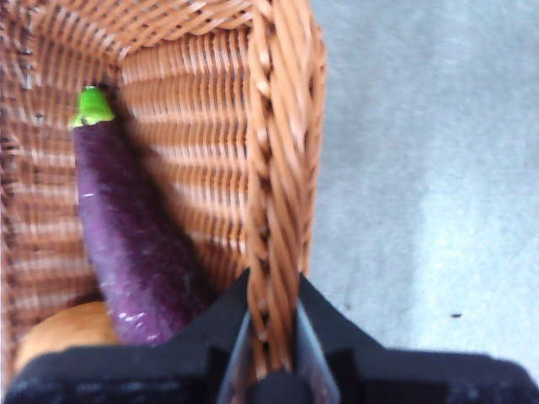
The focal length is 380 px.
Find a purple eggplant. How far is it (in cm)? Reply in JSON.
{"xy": [154, 288], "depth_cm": 14.9}
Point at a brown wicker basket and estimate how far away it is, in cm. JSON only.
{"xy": [216, 80], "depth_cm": 17.5}
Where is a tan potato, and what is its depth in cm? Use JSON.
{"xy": [82, 324], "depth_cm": 18.2}
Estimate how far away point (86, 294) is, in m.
0.210
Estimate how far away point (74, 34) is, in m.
0.189
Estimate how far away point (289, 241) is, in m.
0.098
